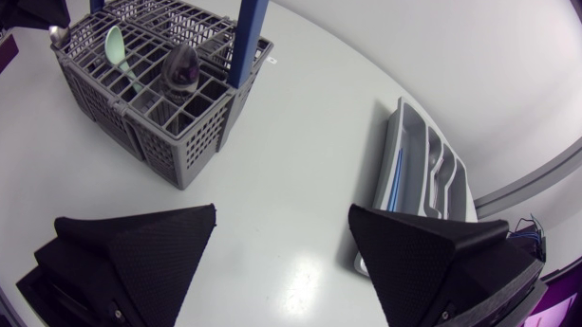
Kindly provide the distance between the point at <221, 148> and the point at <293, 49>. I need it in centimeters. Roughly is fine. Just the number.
28

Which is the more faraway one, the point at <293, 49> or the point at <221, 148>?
point at <293, 49>

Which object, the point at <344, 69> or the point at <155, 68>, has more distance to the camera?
point at <344, 69>

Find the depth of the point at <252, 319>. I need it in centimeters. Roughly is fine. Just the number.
19

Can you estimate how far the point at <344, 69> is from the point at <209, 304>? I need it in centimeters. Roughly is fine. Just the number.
50

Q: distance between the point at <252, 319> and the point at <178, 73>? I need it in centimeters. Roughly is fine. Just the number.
24

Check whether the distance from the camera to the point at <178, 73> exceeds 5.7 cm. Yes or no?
yes

